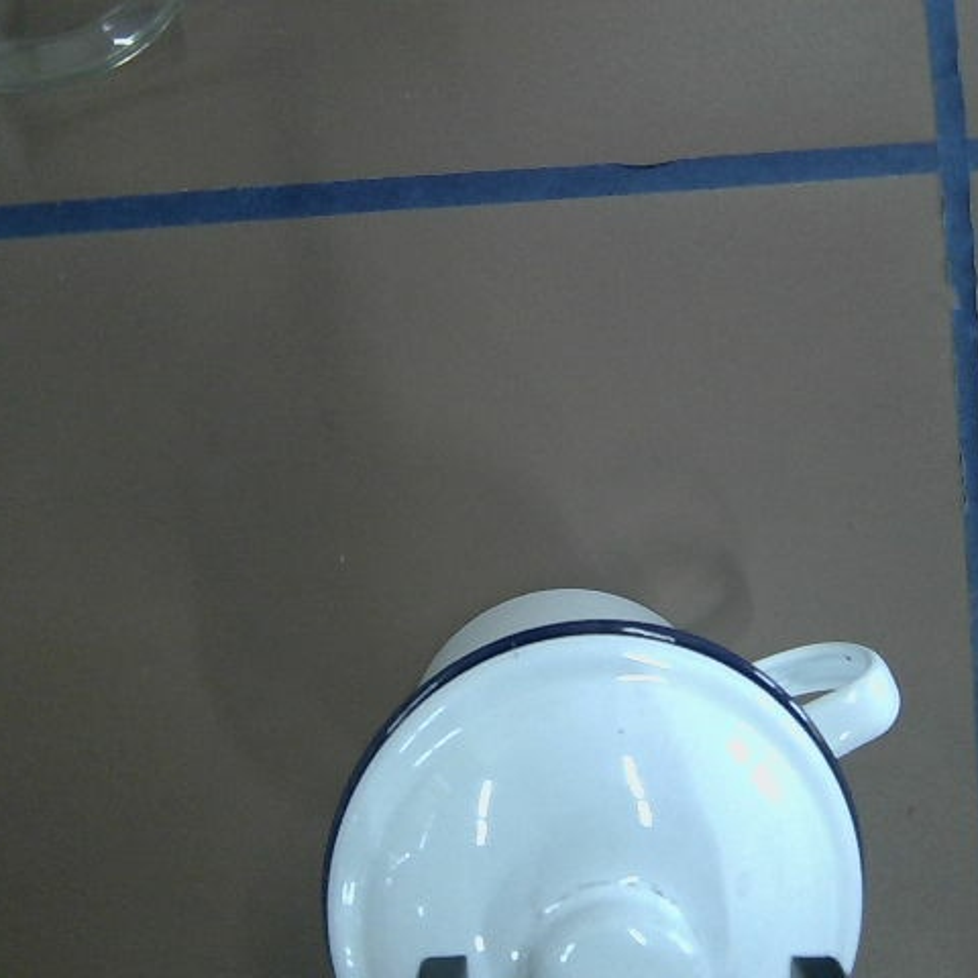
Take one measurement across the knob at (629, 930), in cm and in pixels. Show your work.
True span ~ 2.5 cm
Edge pixels: (542, 930), (689, 930)
Span in the image = 689 - 542 = 147 px
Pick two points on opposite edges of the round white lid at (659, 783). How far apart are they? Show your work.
True span ~ 9.2 cm
Edge pixels: (349, 783), (844, 783)
Span in the image = 844 - 349 = 495 px
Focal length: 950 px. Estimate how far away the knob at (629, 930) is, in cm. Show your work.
Depth = focal length * true span / span in the image = 950 * 2.5 / 147 = 16.2 cm
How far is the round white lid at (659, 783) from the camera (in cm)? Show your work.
Depth = focal length * true span / span in the image = 950 * 9.2 / 495 = 17.7 cm
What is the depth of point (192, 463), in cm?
28.1
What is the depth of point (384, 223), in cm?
28.2
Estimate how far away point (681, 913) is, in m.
0.163
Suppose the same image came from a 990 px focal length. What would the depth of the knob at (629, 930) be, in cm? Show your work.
Depth = focal length * true span / span in the image = 990 * 2.5 / 147 = 16.8 cm
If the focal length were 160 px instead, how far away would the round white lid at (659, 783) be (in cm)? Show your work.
Depth = focal length * true span / span in the image = 160 * 9.2 / 495 = 3.0 cm
